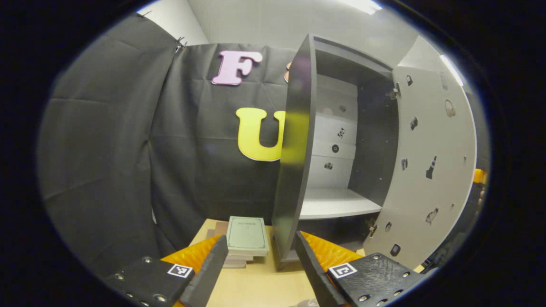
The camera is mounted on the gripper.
the point at (280, 109) depth value: 873 mm
depth to the dark cabinet at (296, 143): 459 mm
estimated depth of the point at (186, 237): 818 mm
measured depth of the point at (191, 82): 780 mm
more remote of the point at (387, 155) and the point at (343, 81): the point at (343, 81)
proximity winner the point at (257, 70) vs the point at (132, 139): the point at (132, 139)
Distance (the dark cabinet at (296, 143), the point at (186, 237)): 1069 mm
distance between the point at (280, 109) and the point at (257, 70): 347 mm
